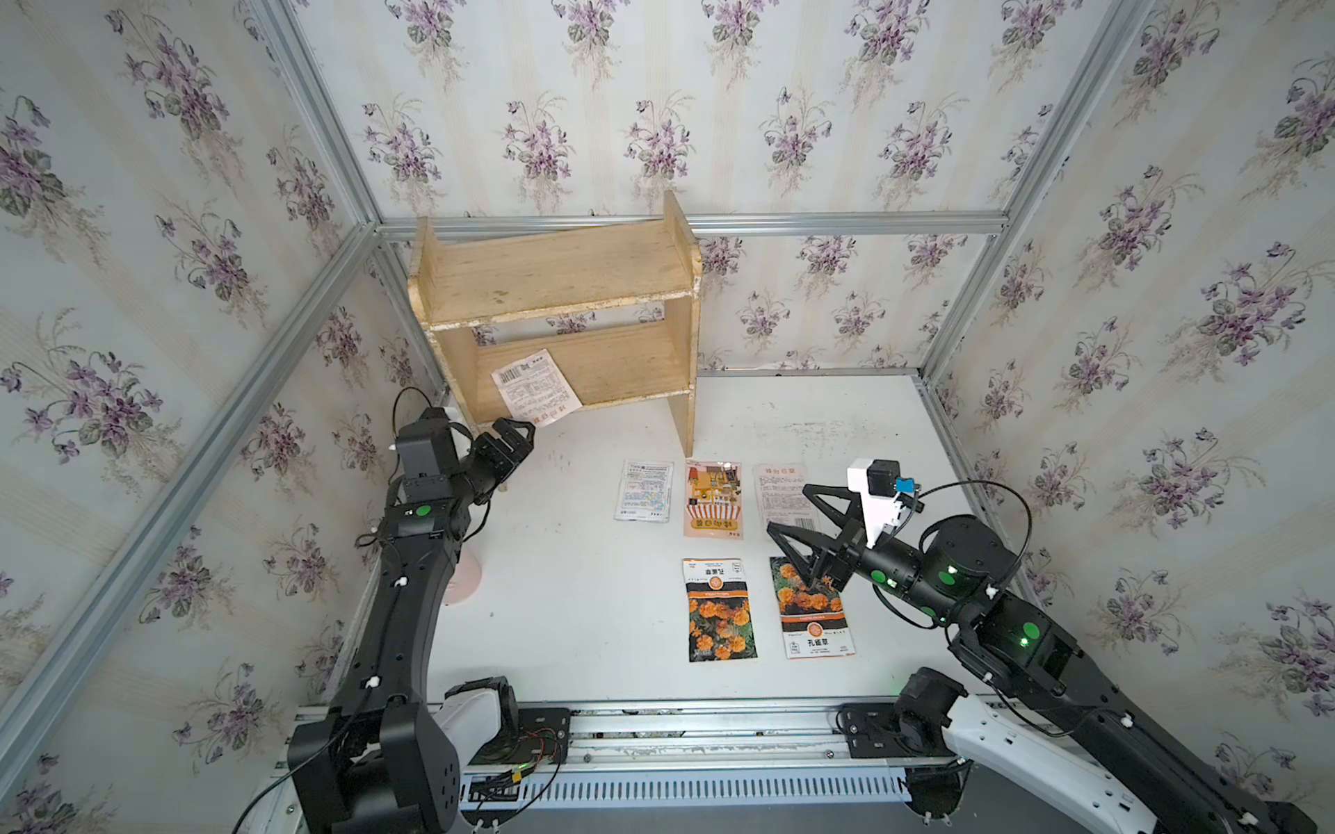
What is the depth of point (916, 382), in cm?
123.5
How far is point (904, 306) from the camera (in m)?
1.142
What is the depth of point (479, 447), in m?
0.704
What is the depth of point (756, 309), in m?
1.154
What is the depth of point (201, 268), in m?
0.629
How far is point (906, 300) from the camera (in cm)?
113.4
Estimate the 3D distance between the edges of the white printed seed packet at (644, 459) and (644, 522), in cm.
13.5
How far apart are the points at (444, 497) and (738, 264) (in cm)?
74.9
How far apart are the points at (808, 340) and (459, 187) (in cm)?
80.4
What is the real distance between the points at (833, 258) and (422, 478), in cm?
88.0
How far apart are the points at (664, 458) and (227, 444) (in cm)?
69.7
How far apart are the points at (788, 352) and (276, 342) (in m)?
0.997
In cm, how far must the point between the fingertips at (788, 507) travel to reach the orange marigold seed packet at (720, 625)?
32.9
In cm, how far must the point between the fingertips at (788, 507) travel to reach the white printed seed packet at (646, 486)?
44.3
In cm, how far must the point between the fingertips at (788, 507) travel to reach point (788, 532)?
6.0
